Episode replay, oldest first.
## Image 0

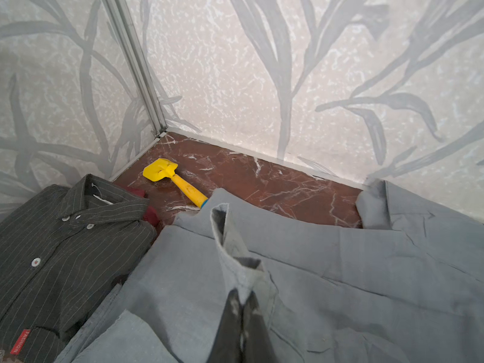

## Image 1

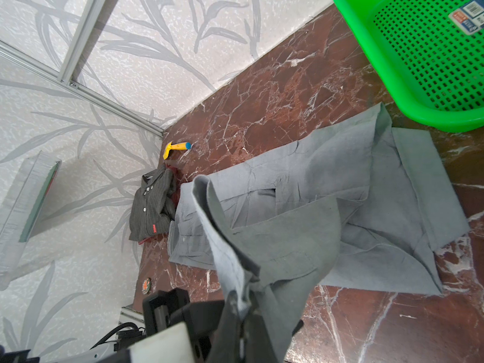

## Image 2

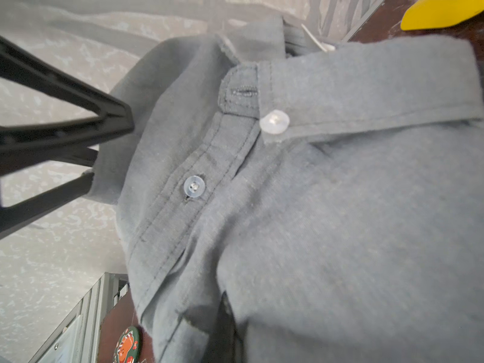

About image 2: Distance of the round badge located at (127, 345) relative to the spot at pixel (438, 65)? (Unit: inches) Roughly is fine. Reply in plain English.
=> That's roughly 14 inches.
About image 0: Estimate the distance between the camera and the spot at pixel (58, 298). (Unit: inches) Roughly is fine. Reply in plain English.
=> Maybe 11 inches.
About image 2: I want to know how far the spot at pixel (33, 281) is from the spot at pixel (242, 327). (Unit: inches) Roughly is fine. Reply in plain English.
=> I'd say 18 inches.
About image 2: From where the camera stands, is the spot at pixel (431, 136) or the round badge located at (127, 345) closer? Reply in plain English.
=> That's the spot at pixel (431, 136).
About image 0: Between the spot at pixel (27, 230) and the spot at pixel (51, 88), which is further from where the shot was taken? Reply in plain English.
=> The spot at pixel (51, 88) sits farther back.
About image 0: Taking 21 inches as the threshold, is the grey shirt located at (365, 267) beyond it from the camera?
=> No.
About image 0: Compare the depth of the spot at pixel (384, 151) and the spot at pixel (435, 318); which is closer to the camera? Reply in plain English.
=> I'd say the spot at pixel (435, 318).
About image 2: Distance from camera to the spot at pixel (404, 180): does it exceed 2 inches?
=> Yes.
